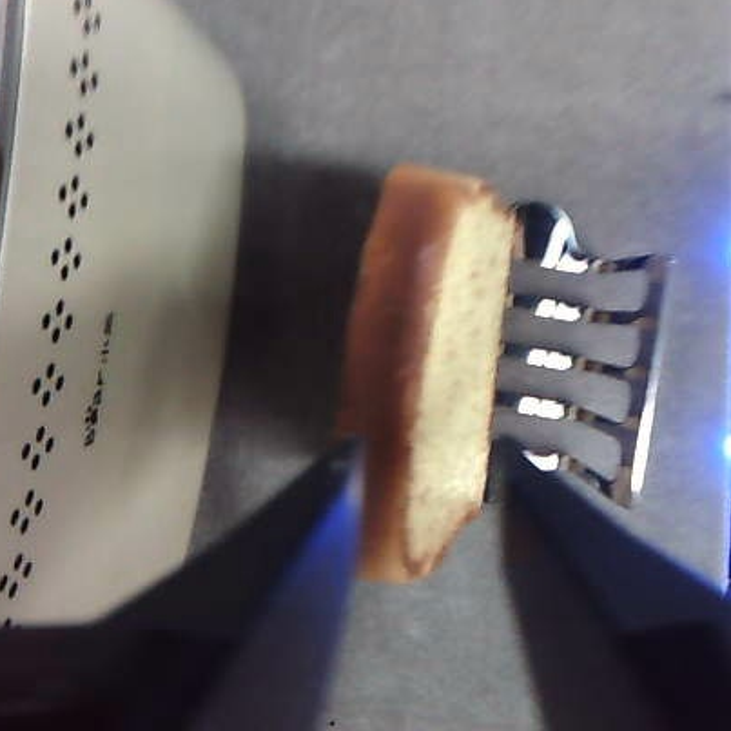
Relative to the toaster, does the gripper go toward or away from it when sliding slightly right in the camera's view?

Away from.

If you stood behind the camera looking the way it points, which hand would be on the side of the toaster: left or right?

Left.

